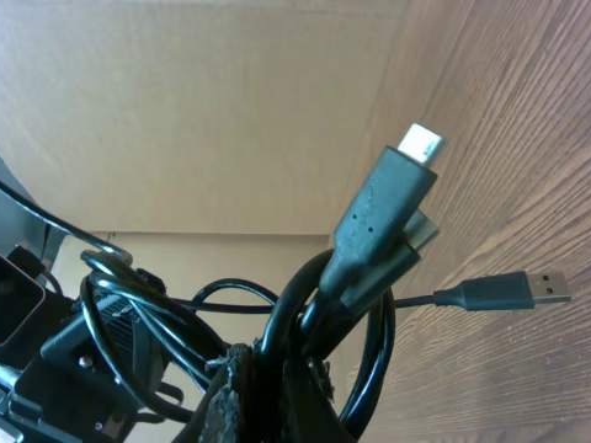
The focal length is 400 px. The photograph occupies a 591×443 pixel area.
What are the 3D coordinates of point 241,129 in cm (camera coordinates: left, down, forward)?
(10.5, -17.8, 77.3)

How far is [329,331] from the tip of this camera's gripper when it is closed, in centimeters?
1.5

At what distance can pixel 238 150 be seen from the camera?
825 mm

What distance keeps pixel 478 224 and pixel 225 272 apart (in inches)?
31.63

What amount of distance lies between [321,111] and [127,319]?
0.606 metres

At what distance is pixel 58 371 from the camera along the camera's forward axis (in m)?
0.211

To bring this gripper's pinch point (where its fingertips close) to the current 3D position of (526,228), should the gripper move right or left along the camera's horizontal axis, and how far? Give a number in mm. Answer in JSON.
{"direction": "right", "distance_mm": 202}

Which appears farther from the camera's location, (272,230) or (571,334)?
(272,230)

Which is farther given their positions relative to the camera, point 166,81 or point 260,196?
point 260,196

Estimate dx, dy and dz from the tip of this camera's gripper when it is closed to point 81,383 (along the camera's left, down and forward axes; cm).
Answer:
(11.5, 5.7, 12.3)

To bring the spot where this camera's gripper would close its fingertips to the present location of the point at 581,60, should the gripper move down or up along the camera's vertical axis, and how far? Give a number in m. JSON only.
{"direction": "up", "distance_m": 0.148}

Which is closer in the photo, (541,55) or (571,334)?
(571,334)

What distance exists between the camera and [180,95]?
2.268ft

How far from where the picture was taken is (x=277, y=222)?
1.083m

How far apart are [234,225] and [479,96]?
2.537 ft

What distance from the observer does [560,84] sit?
310mm

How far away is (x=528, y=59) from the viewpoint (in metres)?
0.341

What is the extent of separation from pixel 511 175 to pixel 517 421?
8.70 inches

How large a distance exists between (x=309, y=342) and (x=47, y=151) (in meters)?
0.882

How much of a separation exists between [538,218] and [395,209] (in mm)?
306

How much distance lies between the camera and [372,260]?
9.3cm

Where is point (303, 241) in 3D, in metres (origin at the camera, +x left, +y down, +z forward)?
(-0.021, 0.059, 1.181)

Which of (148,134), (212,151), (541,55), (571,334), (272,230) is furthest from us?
(272,230)

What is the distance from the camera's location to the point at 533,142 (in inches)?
13.34

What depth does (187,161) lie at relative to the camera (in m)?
0.843

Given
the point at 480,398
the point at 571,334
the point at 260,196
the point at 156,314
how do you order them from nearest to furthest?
the point at 156,314, the point at 571,334, the point at 480,398, the point at 260,196

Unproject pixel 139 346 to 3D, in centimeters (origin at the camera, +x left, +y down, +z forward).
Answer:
(8.0, 6.4, 20.2)
